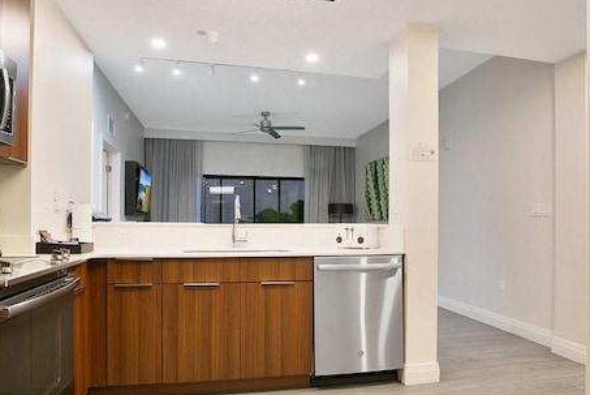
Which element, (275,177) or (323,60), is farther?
(275,177)

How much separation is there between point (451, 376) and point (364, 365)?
705 millimetres

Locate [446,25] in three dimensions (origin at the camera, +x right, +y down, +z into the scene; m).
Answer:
(1.10, -1.23, 3.00)

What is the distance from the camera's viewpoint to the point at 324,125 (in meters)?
7.87

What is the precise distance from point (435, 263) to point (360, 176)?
19.4 feet

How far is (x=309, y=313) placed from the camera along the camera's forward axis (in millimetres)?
2717

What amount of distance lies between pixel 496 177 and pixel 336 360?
9.26 ft

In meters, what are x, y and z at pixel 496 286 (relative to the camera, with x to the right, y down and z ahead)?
(2.19, 0.96, 4.24)

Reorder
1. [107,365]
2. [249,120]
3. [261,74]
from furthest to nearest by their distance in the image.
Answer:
[249,120], [261,74], [107,365]

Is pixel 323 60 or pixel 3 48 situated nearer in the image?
pixel 3 48

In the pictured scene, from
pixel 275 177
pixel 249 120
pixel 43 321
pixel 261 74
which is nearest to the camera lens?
pixel 43 321

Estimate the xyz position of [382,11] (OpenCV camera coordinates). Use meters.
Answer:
(0.59, -1.23, 2.81)

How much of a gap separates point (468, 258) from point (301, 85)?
3070 mm

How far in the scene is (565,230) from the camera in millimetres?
3373

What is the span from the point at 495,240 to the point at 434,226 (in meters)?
1.81

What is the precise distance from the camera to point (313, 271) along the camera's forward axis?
108 inches

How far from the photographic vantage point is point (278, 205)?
9.15 meters

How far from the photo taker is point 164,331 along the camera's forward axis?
102 inches

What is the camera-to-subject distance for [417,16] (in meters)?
2.87

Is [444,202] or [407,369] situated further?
[444,202]

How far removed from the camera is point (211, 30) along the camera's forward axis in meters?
3.16

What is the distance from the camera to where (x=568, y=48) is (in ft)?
10.8

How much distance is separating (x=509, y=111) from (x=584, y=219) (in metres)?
1.46
